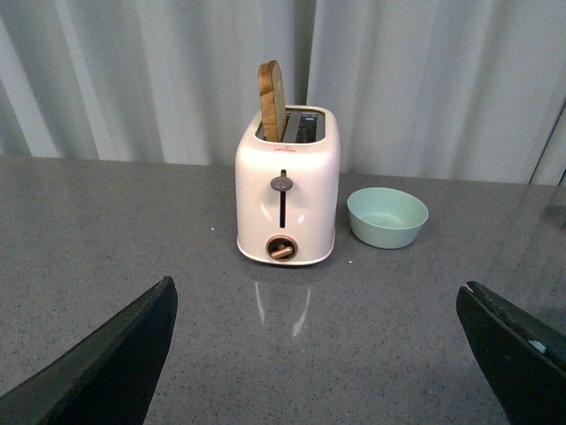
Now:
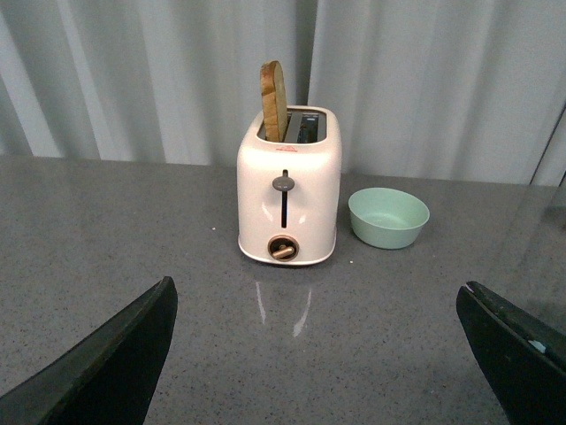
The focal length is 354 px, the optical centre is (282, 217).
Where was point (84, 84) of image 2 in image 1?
[82, 84]
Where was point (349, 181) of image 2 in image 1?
[348, 180]
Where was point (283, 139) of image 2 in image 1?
[281, 139]
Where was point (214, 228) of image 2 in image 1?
[213, 229]
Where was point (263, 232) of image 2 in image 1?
[261, 232]
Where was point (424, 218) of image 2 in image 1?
[423, 217]
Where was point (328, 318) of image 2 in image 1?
[327, 318]
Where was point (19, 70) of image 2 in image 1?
[17, 70]
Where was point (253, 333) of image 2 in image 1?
[251, 333]
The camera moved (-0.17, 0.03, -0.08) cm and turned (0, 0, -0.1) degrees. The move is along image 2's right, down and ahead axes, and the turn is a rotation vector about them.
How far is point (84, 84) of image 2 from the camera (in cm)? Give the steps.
Match in image 1: (82, 84)
Lens distortion: small
Without the rotation = (82, 84) rotated by (0, 0, 0.1) degrees = (82, 84)
Parallax in x = 82 - 84 = -2 px, too small to triangulate
Depth by eye ≈ 66.0 cm
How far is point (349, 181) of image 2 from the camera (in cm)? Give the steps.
Match in image 1: (348, 180)
Lens distortion: small
Without the rotation = (348, 180) rotated by (0, 0, 0.1) degrees = (348, 180)
Parallax in x = 348 - 349 = -1 px, too small to triangulate
Depth by eye ≈ 71.9 cm
